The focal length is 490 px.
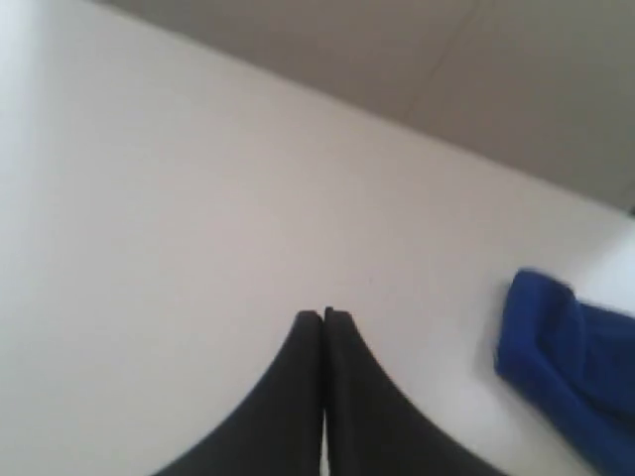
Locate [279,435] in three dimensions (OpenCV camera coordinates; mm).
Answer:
(-5, 30, 68)

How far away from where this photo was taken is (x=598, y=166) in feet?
2.616

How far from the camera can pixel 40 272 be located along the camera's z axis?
0.342 metres

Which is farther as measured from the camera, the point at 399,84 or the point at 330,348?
the point at 399,84

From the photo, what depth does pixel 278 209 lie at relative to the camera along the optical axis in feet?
1.621

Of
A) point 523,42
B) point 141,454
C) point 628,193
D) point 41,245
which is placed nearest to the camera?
point 141,454

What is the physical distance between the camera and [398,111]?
75.5 centimetres

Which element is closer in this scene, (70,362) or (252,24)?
(70,362)

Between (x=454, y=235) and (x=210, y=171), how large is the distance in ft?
0.959

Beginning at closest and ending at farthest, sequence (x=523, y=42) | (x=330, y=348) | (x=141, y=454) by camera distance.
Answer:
(x=330, y=348) < (x=141, y=454) < (x=523, y=42)

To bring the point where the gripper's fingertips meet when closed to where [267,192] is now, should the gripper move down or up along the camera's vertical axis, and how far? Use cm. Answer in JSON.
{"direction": "up", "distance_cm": 5.6}

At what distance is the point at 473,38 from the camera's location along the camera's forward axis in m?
0.665

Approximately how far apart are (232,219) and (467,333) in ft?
0.804

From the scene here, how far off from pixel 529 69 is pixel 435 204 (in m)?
0.254

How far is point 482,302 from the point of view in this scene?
0.503m

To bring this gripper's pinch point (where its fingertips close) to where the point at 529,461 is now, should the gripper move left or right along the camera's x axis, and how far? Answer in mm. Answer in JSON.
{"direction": "right", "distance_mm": 163}

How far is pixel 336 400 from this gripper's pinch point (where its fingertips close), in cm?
3.9

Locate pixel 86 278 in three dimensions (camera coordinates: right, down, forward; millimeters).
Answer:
(-164, 45, 353)

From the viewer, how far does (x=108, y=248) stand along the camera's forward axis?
0.380 m

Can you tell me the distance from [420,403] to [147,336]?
0.692 ft

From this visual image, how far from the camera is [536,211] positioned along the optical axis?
712 millimetres

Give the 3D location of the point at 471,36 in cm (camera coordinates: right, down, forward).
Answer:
(21.0, -24.2, 66.3)

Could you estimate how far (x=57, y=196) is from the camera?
1.304ft

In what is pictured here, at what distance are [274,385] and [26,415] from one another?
25.9 cm

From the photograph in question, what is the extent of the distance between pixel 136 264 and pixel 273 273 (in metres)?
0.113

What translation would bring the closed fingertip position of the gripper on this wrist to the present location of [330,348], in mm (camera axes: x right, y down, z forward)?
(1, -6, -24)

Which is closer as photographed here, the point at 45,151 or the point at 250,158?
the point at 45,151
